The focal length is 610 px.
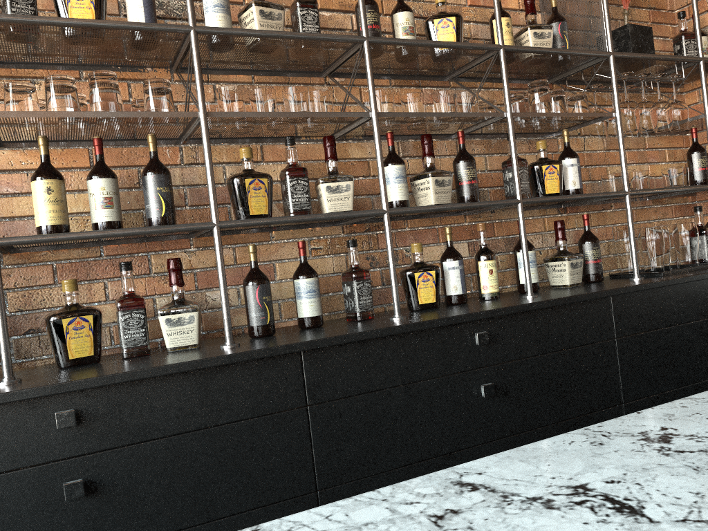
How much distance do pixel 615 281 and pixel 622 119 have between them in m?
0.69

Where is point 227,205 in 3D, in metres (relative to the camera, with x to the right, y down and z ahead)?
(-0.45, -0.21, 2.18)

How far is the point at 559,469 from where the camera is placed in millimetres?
536

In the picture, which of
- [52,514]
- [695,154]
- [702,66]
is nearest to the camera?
[52,514]

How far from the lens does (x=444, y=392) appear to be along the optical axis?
1.94m

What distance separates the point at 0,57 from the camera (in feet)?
6.02

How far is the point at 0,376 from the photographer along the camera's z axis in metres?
1.71

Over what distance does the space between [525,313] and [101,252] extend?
1.42 m

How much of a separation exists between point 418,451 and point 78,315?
1.07 meters

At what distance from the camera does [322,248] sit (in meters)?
2.30

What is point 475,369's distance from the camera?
200cm

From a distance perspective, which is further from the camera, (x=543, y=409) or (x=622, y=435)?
(x=543, y=409)

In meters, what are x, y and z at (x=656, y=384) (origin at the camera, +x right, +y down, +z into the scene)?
(1.16, 0.46, 2.34)

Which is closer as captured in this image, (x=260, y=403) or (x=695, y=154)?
(x=260, y=403)

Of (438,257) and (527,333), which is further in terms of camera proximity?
(438,257)

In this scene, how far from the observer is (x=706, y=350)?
2.48 m

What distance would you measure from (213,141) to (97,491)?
1.19 m

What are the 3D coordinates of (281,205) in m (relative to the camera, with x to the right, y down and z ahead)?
(-0.26, -0.22, 2.24)

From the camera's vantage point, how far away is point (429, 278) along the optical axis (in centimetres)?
221

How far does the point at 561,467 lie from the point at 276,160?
1860 mm

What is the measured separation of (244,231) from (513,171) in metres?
1.01

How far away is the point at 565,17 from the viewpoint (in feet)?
8.81

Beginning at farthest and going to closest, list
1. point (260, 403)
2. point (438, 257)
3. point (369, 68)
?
point (438, 257) → point (369, 68) → point (260, 403)
